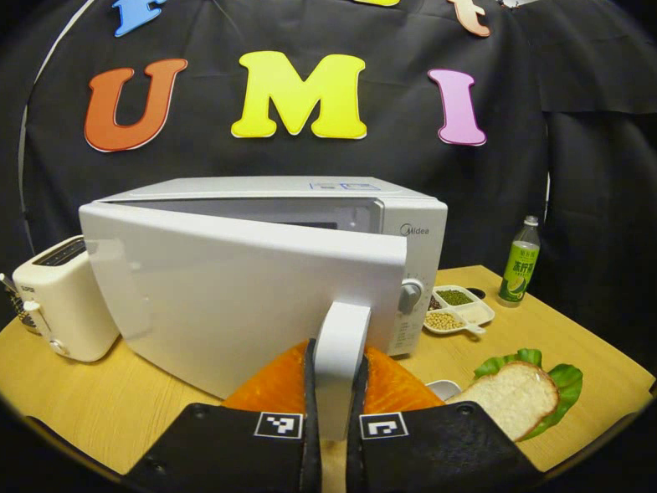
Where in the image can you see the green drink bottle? (518, 261)
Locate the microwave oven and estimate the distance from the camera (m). (341, 213), 0.272 m
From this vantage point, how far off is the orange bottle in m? no orange bottle visible
